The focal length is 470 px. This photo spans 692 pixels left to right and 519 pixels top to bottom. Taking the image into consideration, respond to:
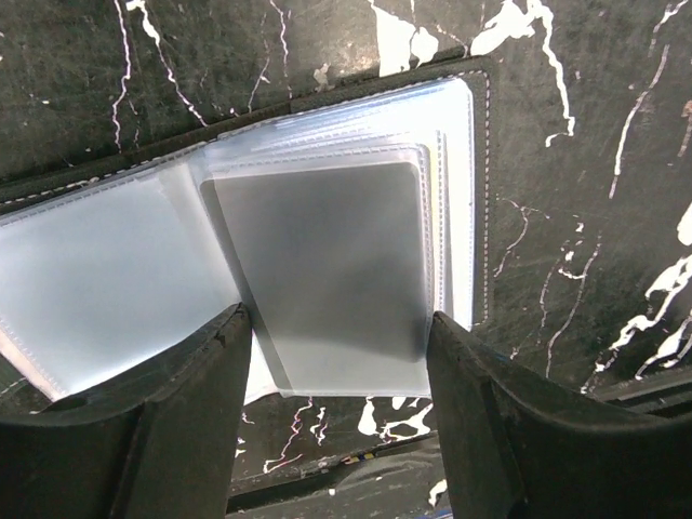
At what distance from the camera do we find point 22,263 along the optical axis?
11.6cm

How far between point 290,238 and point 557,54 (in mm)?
96

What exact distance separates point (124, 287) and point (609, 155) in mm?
165

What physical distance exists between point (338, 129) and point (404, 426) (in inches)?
6.26

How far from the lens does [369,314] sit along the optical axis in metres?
0.13

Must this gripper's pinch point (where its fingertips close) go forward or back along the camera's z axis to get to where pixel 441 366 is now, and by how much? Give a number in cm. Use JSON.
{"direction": "back", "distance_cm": 2.8}

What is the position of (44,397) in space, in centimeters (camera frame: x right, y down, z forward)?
(-9.5, 4.4, 14.6)

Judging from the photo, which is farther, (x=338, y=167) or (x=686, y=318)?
(x=686, y=318)

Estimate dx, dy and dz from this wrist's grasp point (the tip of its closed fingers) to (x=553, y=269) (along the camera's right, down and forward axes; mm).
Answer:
(88, -15, 44)

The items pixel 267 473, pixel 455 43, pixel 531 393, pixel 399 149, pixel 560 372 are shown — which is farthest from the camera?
pixel 560 372

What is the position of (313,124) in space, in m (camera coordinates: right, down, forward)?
(-0.009, -0.036, 0.126)

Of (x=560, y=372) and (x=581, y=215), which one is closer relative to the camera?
(x=581, y=215)

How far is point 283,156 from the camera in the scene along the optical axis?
113 mm

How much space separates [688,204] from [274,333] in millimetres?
179

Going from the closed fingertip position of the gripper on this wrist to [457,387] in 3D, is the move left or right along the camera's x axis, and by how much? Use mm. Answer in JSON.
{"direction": "right", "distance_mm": 28}

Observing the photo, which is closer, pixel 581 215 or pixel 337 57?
pixel 337 57

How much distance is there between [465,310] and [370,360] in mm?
60

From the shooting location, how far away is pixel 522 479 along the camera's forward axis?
6.7cm

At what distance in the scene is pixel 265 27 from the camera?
0.11 meters

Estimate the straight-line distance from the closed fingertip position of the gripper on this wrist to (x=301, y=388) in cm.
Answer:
2.9

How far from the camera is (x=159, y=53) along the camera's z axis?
0.11 m

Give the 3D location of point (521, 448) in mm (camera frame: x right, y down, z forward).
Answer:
(26, 27, 67)

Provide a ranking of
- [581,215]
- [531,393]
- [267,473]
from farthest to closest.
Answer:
[267,473], [581,215], [531,393]

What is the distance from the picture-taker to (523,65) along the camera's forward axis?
0.14 meters

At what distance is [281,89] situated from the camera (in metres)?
0.12

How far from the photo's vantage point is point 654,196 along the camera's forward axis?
0.608 ft

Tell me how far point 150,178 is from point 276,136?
3.4 cm
